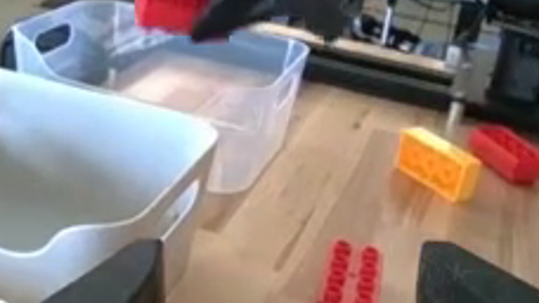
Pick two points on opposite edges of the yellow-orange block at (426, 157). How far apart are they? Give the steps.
Real size ~ 6.7 cm
Opposite edges: (399, 142), (473, 185)
Apparent size = sqrt((473 - 399)**2 + (185 - 142)**2) = 86 px
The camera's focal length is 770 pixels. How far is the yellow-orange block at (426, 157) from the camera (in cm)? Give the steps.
Depth = focal length * real size / apparent size = 770 * 6.7 / 86 = 60.0 cm
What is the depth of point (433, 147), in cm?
57.9
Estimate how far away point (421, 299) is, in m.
0.106
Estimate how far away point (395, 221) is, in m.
0.523
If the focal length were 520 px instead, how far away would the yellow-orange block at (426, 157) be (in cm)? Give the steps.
Depth = focal length * real size / apparent size = 520 * 6.7 / 86 = 40.5 cm
